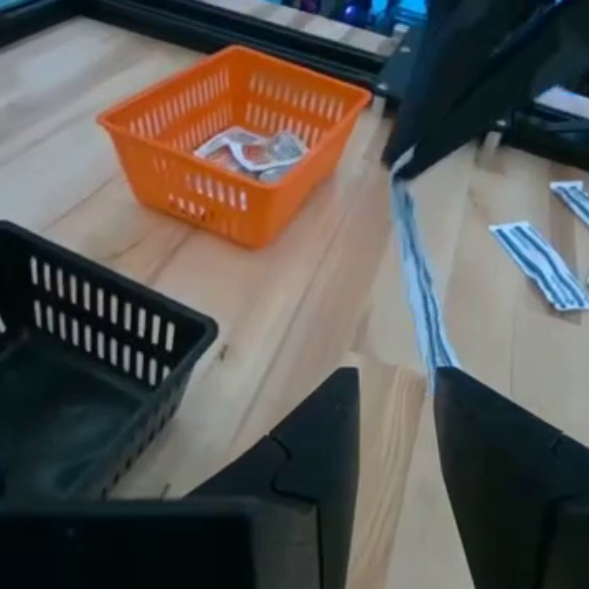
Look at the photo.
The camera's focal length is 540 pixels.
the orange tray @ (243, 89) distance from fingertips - 36.7 centimeters
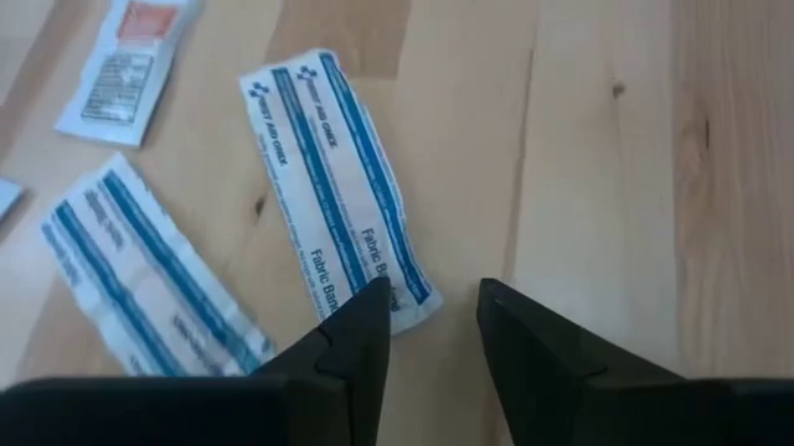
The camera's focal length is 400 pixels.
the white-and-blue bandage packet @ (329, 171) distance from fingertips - 4.3 centimeters
